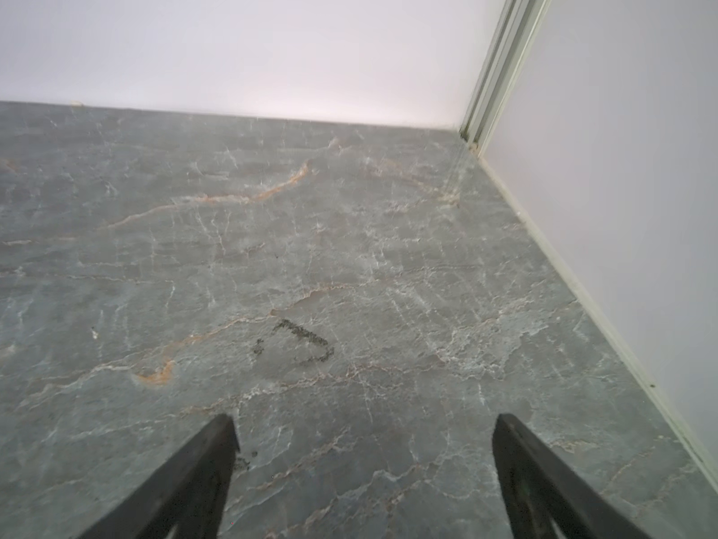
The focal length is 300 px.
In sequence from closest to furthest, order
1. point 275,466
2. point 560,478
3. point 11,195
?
point 560,478, point 275,466, point 11,195

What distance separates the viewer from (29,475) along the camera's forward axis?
0.463 feet

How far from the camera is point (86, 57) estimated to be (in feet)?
1.098

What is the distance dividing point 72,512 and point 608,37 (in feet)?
1.593

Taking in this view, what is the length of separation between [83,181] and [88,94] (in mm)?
162

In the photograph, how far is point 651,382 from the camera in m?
0.225

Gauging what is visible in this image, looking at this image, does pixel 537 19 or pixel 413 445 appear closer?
pixel 413 445

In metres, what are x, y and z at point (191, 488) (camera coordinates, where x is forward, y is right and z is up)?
(0.082, -0.044, -0.053)

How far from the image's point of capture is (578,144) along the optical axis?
298 millimetres

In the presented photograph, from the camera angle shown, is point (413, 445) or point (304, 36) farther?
point (304, 36)

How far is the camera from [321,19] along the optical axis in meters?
0.345

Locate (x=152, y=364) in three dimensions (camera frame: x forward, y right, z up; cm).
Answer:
(17.7, -11.8, -5.1)

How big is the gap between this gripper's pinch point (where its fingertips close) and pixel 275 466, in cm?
8.4

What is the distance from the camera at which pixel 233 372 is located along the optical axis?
180 mm

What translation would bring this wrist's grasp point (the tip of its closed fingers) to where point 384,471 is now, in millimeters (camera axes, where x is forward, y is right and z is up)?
(63, 13, -50)

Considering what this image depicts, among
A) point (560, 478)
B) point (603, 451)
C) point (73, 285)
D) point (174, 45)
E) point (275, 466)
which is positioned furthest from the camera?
point (174, 45)

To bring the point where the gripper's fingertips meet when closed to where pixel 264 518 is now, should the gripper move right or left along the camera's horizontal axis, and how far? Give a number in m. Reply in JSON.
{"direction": "left", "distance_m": 0.044}

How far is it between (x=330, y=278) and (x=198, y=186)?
6.13 inches

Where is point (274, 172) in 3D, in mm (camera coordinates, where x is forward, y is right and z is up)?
(308, -85, 94)

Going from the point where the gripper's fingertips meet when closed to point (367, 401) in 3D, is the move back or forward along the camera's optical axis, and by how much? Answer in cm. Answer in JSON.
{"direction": "forward", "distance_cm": 8.3}

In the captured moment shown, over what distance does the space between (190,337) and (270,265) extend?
70 millimetres

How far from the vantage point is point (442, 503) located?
0.503 ft

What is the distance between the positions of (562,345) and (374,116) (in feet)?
1.151

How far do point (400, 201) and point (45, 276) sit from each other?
10.94 inches

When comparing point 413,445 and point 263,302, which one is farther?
point 263,302

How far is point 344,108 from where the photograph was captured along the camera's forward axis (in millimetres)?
411

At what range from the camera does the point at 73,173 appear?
0.268 meters
